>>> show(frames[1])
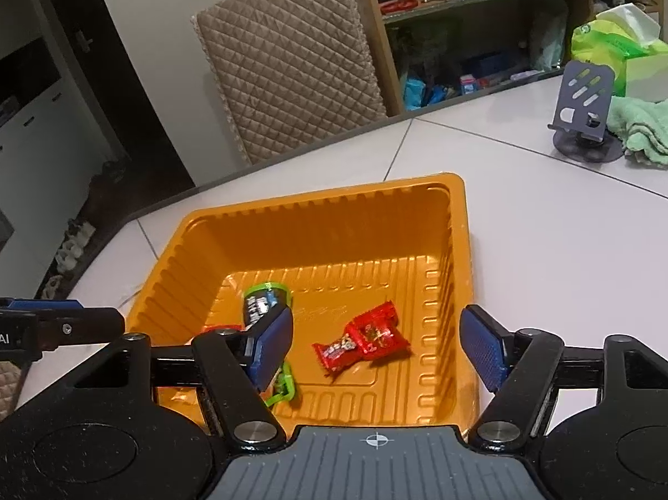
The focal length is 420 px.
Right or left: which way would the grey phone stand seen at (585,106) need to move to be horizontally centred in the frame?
Left.
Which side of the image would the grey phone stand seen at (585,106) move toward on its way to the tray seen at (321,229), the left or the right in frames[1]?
Left.
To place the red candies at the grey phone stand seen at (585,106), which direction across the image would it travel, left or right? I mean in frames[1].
Right.
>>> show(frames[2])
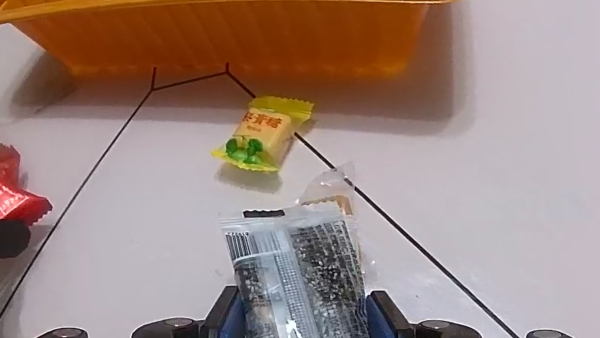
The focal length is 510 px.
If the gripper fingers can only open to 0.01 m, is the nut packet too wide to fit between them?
Yes.
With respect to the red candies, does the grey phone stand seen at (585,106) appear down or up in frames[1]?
Up.
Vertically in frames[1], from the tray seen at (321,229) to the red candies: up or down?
Down.
